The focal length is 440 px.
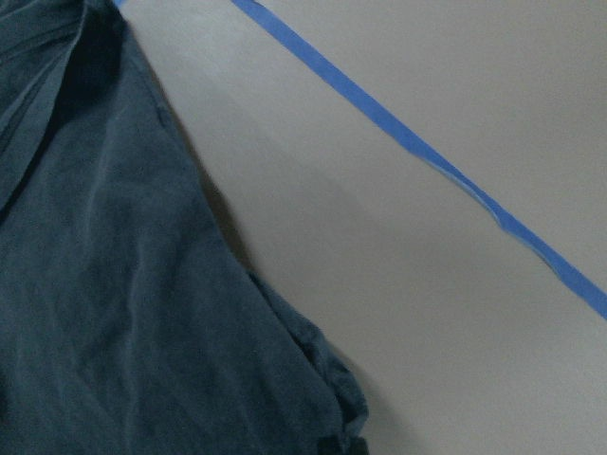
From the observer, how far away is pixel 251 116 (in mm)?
246

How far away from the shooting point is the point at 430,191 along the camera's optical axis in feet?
0.772

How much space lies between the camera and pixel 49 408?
0.799 feet

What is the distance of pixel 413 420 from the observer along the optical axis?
0.233 meters

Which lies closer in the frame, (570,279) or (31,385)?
(570,279)

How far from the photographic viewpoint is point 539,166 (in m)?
0.230

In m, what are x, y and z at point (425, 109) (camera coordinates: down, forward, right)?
(-0.063, 0.236, 0.065)

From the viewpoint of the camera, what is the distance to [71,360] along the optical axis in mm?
239

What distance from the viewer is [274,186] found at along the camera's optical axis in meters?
0.244

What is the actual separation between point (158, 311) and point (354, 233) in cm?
11.0

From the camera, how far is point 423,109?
23.7 cm

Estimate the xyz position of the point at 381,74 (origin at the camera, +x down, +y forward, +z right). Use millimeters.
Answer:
(-83, 239, 42)

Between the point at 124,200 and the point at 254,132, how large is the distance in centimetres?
7.9

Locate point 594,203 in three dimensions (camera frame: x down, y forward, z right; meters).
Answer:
(-0.012, 0.226, 0.150)

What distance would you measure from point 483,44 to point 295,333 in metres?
0.181

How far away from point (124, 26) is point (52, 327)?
6.98 inches

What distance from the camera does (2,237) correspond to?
10.06 inches

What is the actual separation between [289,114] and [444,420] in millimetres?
185

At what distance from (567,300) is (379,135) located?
13.0 cm
